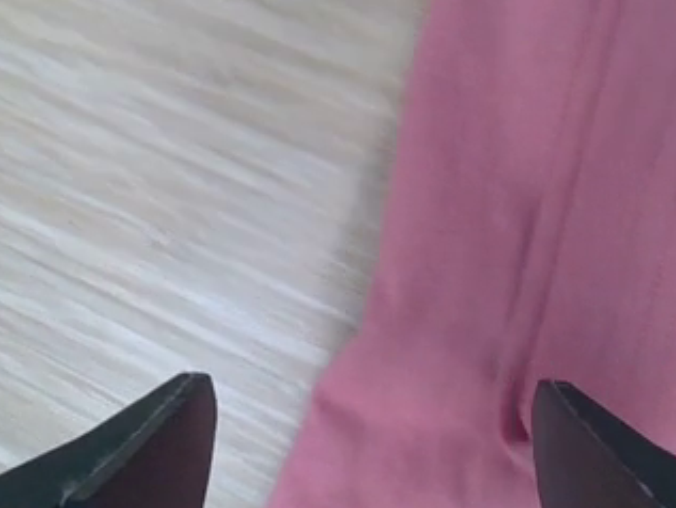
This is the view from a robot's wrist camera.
Q1. Which of the two, the spot at pixel (58, 440) or the spot at pixel (506, 225), is further from the camera?
A1. The spot at pixel (58, 440)

Q2. Report the point-to-point distance between the spot at pixel (58, 440) and the spot at pixel (192, 252).
A2. 7.0 cm

Q3. Say which is more distant from the camera: the spot at pixel (610, 65) or the spot at pixel (192, 252).
A3. The spot at pixel (192, 252)

